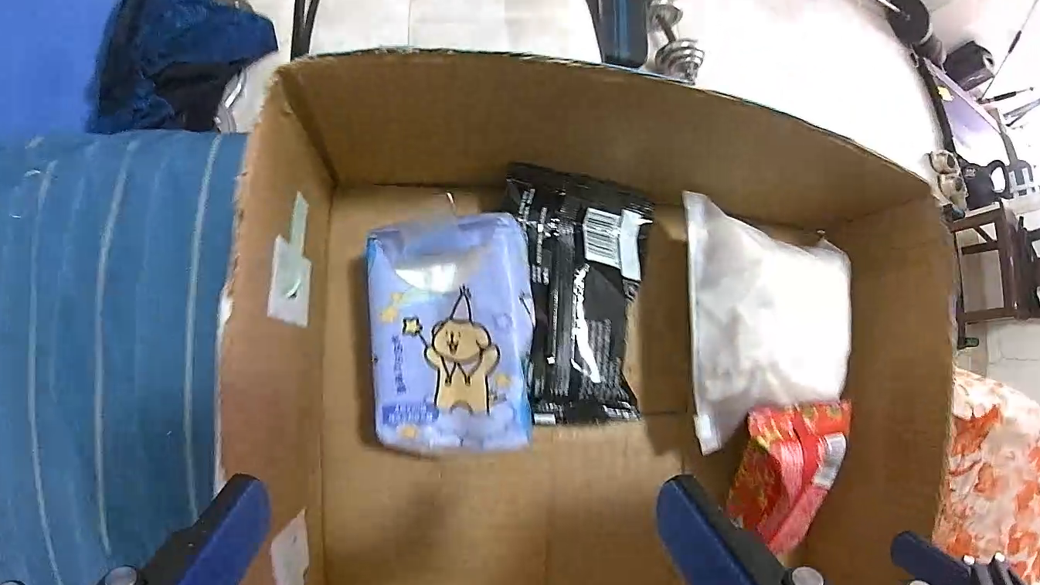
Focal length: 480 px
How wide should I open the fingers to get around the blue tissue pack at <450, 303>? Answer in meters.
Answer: It measures about 0.069m.
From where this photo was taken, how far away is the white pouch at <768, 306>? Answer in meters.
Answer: Around 0.189m.
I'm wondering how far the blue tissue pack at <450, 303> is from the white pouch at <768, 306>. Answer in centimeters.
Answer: It's about 14.9cm.
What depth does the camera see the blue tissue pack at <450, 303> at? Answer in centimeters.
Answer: Roughly 19.3cm.
